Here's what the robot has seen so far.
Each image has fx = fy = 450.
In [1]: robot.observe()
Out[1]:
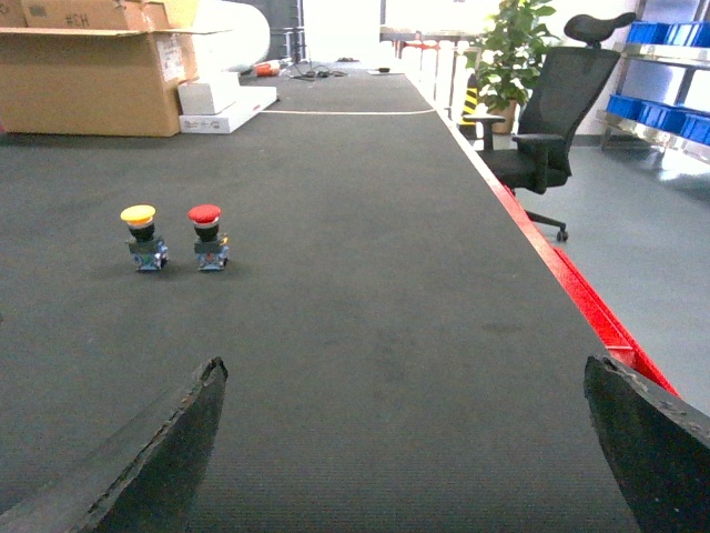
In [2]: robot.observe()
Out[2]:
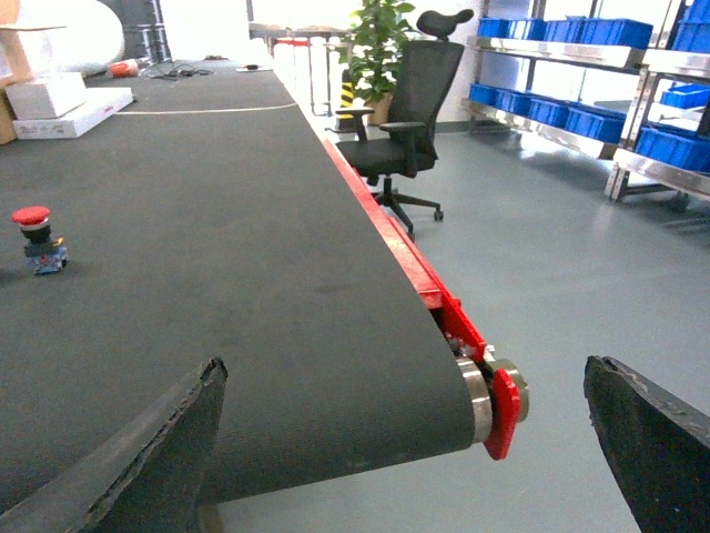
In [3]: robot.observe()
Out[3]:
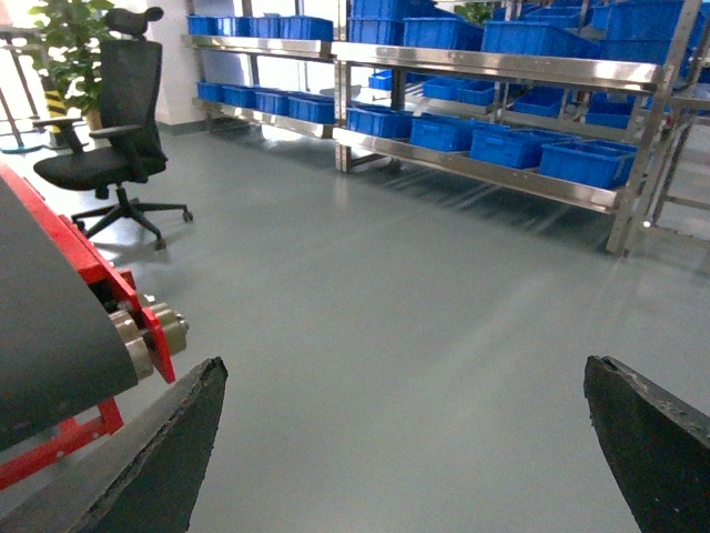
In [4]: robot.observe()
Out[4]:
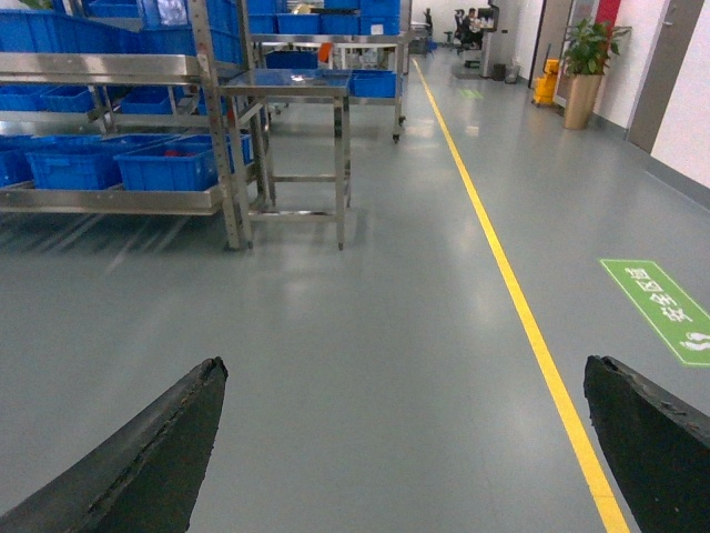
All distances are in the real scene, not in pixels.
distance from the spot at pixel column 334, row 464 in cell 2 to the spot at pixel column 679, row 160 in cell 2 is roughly 278.5 centimeters
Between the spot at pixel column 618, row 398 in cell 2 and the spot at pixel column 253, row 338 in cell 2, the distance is 40.7 centimeters.
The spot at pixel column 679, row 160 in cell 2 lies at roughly 240.3 centimeters from the camera.
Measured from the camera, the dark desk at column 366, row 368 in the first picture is 41.9 centimeters away.
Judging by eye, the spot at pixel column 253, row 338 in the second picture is 45.8 centimeters from the camera.
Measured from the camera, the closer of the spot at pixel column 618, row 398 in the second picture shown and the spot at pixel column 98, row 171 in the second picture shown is the spot at pixel column 618, row 398 in the second picture shown.
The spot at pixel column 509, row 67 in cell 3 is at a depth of 216.6 centimeters.
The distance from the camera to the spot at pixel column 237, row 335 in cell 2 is 46.1 centimeters.
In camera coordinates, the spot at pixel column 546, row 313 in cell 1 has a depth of 50.1 centimeters.
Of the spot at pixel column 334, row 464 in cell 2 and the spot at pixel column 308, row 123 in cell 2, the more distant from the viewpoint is the spot at pixel column 308, row 123 in cell 2.
